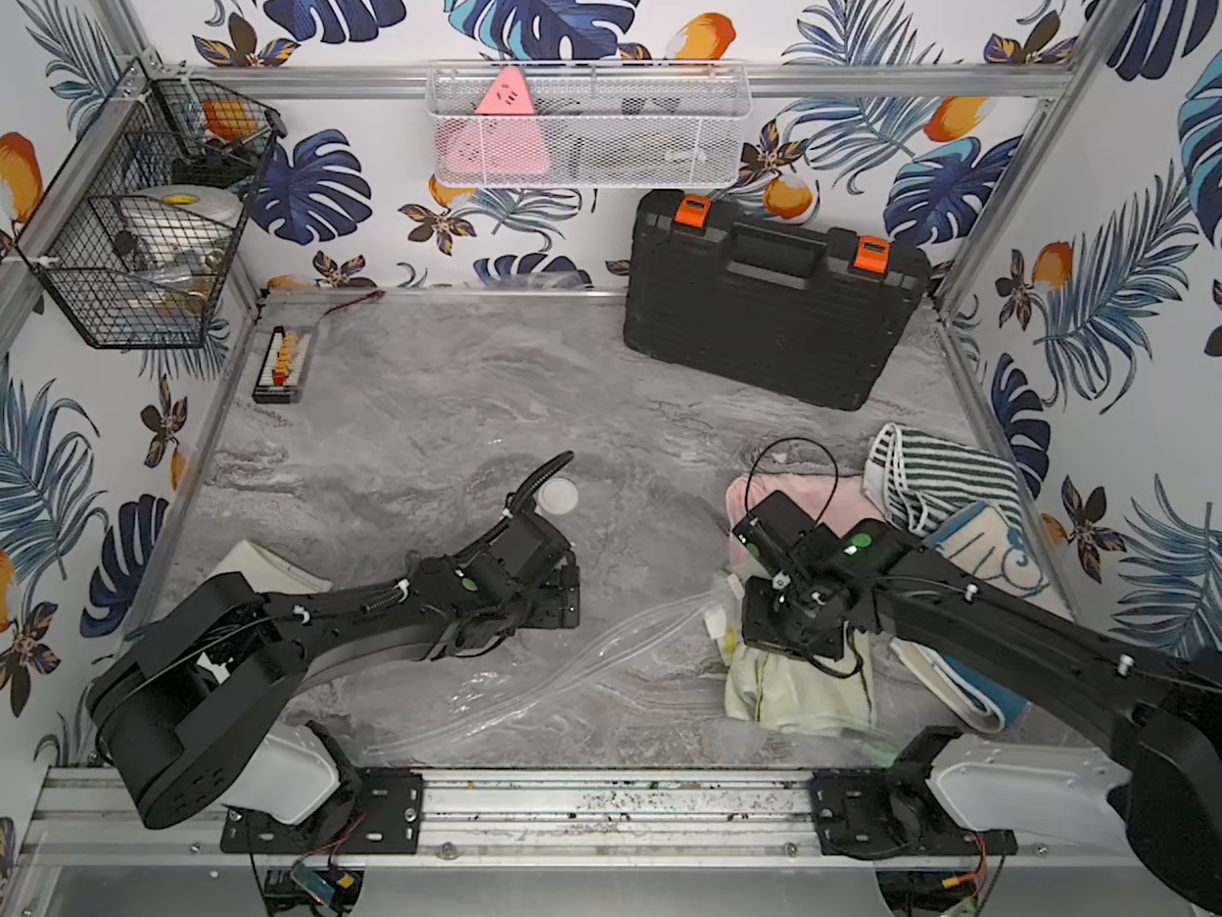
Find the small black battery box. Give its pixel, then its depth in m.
(281, 371), 1.112 m
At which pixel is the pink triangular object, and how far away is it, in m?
(505, 139), 0.911 m
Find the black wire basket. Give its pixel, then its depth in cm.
(127, 246), 85.9 cm
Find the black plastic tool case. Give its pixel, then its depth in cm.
(823, 317), 93.6 cm
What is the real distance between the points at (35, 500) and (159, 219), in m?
0.324
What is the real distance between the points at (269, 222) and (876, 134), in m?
0.924
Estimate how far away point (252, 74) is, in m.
0.951
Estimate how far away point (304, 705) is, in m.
0.832
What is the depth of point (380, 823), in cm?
75.1
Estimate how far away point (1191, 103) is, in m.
0.786
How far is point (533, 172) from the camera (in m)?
0.922
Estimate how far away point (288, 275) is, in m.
1.251
